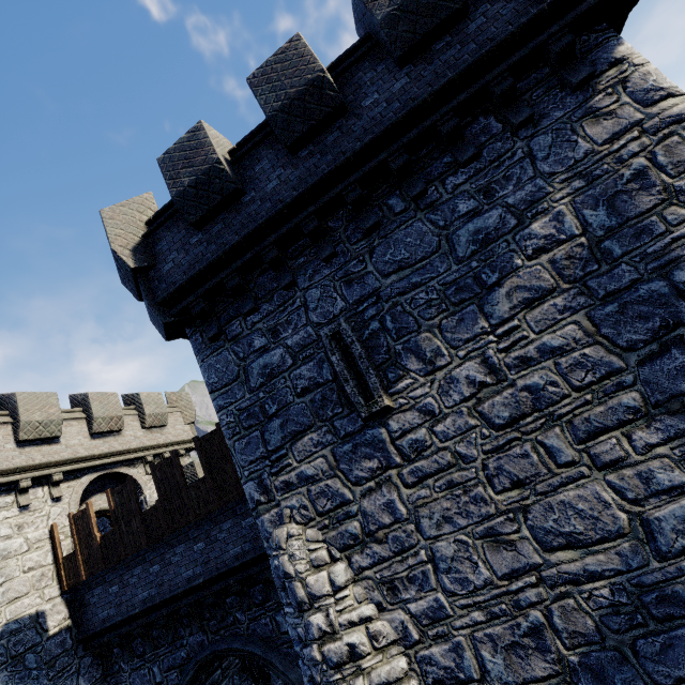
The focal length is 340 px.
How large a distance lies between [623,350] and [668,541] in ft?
8.30

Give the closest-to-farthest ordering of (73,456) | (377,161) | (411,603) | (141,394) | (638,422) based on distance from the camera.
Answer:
1. (638,422)
2. (411,603)
3. (377,161)
4. (73,456)
5. (141,394)

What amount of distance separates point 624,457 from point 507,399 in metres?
1.62

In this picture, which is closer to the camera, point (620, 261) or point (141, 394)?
point (620, 261)

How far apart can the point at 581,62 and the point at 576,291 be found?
12.4 feet

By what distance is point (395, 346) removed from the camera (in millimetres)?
6094

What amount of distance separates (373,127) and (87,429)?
632 inches

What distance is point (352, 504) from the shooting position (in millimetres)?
5969

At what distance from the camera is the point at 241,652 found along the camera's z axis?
31.2 feet

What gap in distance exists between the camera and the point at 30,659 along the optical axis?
10.1 m

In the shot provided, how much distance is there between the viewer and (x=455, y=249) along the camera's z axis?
5961 millimetres

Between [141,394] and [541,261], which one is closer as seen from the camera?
[541,261]

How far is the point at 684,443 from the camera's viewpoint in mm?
4555

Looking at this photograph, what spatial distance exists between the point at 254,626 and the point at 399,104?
13344 mm

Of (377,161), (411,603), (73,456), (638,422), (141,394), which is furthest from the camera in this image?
(141,394)

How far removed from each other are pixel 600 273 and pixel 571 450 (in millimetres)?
2671

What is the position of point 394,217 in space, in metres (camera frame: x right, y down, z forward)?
(0.98, -2.34, 6.44)

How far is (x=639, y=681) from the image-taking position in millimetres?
4391

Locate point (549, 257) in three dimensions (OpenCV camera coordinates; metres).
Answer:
(3.28, -1.35, 5.43)

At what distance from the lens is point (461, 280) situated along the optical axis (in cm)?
585

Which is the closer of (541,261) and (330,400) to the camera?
(541,261)

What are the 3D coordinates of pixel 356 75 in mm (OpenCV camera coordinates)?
(278, -5135, 6586)

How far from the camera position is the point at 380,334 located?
6.22 metres
